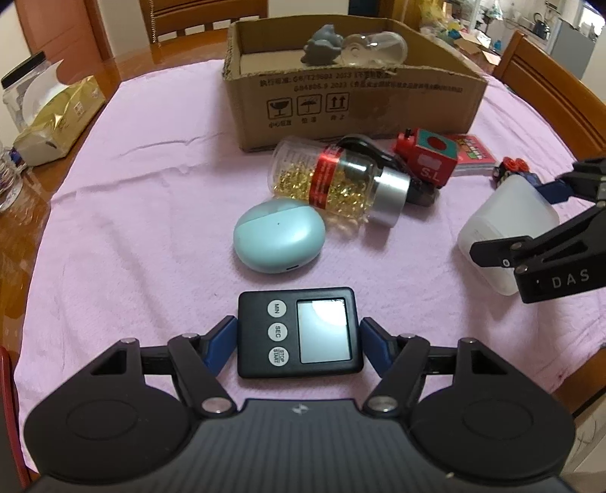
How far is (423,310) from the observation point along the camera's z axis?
0.170 metres

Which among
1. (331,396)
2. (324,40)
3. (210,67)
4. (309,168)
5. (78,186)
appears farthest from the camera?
(210,67)

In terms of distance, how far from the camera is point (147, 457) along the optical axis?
0.127 feet

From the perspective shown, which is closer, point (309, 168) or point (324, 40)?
point (309, 168)

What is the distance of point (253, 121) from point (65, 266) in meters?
0.203

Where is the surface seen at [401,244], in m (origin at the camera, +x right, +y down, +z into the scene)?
(0.073, -0.008, 0.195)

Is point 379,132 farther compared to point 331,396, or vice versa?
point 379,132

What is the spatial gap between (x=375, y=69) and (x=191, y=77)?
0.919 ft

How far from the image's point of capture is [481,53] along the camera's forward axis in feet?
6.286

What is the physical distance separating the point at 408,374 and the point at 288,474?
1.88 inches

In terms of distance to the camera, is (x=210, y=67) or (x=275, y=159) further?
(x=210, y=67)

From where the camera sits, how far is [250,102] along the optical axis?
0.636 ft

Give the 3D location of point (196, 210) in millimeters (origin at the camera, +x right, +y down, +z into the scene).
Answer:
(-80, -35, 207)

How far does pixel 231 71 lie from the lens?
19.1 centimetres

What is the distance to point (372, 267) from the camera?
18.6 cm

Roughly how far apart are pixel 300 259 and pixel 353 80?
0.149 metres

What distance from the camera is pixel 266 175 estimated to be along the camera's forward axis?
0.224 meters

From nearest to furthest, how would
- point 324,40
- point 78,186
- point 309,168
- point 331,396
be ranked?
point 331,396 → point 309,168 → point 78,186 → point 324,40

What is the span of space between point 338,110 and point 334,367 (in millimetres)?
197

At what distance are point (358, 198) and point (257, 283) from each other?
84 mm

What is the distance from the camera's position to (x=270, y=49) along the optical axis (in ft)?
1.142

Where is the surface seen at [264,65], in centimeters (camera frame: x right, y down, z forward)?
(-4.7, -25.7, 31.7)

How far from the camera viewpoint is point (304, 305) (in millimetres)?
154
